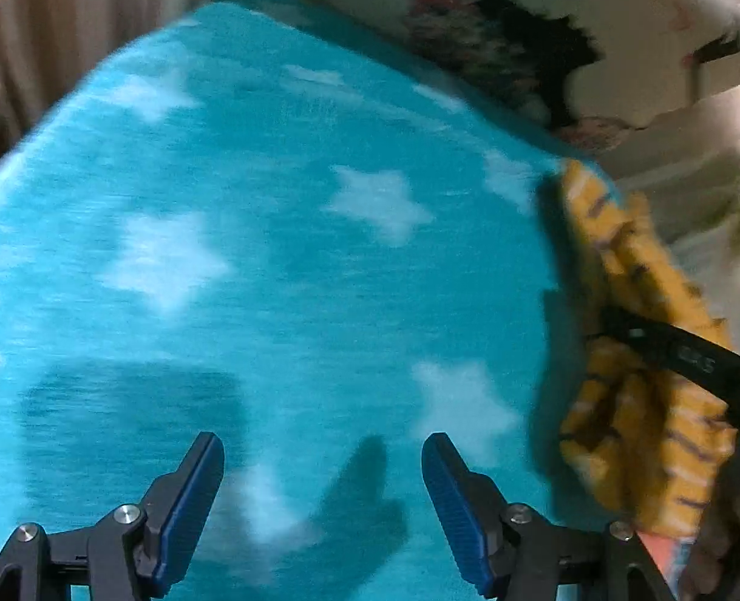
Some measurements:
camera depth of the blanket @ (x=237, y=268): 153 mm
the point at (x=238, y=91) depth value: 192 mm
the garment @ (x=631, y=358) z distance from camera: 173 mm
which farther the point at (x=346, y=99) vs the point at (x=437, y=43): the point at (x=437, y=43)
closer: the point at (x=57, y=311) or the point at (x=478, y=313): the point at (x=57, y=311)
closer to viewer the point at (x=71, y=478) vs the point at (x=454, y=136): the point at (x=71, y=478)
